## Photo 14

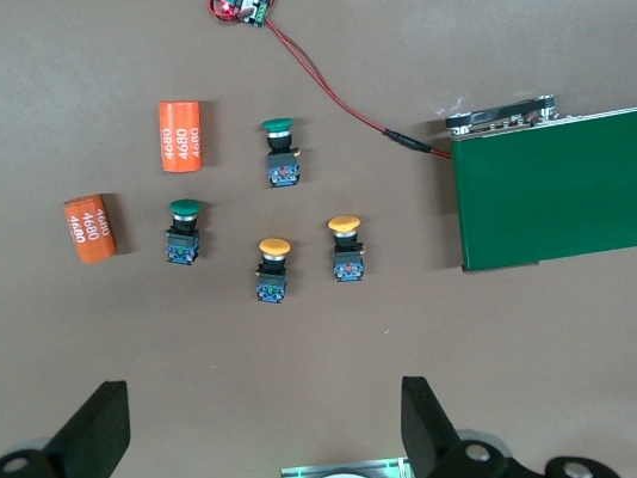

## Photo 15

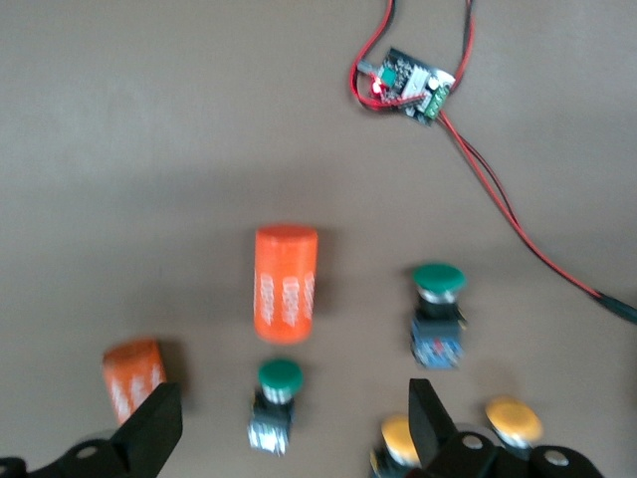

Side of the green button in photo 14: left.
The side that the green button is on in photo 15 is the right.
